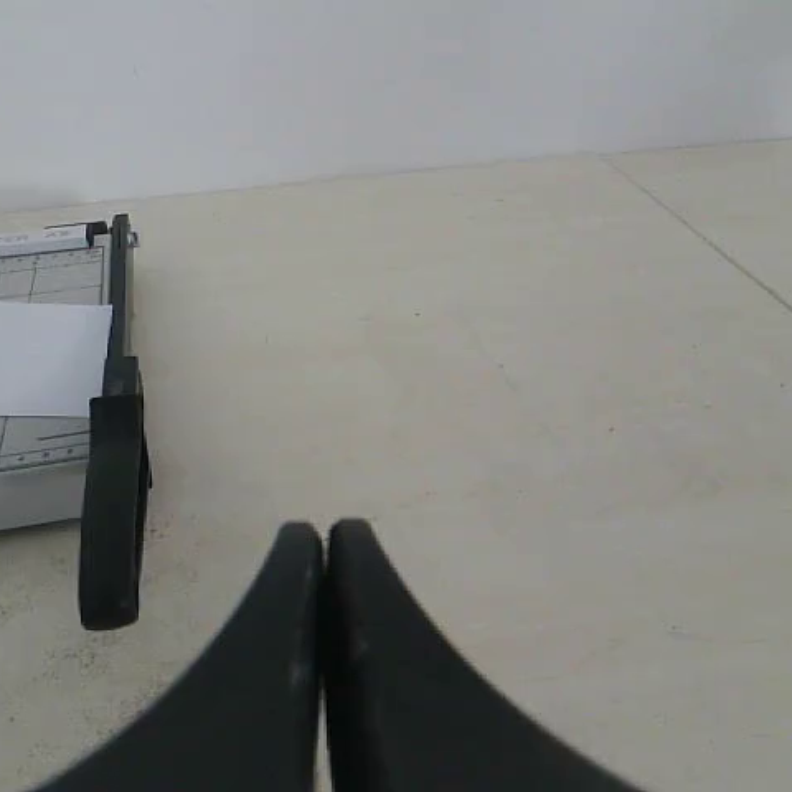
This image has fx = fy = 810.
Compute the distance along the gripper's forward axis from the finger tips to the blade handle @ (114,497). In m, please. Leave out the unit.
0.145

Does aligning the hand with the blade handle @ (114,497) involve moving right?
No.

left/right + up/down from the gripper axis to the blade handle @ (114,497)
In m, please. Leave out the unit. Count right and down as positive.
-0.071, 0.070

